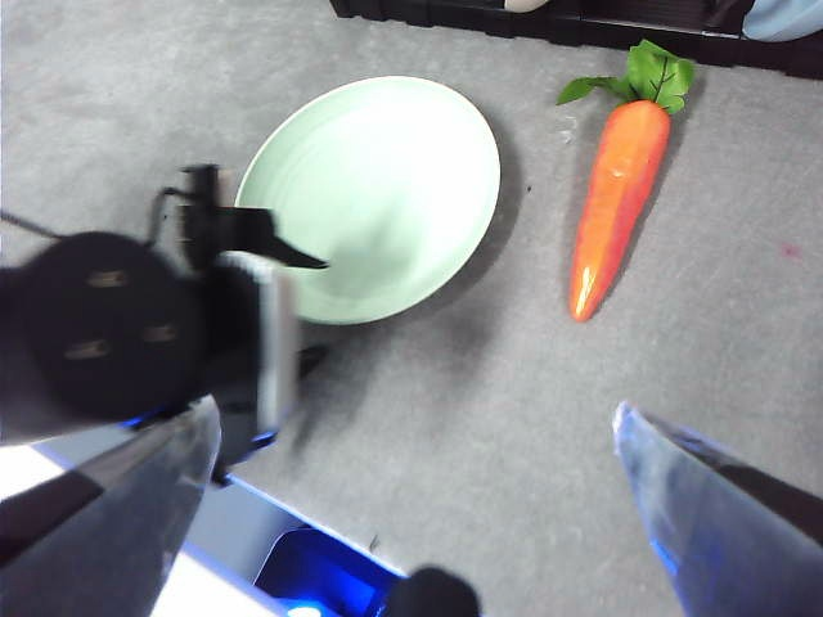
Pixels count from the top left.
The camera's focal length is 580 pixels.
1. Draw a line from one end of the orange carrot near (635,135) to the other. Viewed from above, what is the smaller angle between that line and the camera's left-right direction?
approx. 65°
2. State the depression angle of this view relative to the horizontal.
approx. 62°
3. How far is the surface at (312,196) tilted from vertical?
approx. 86°
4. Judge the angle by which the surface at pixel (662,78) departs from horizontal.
approx. 25°
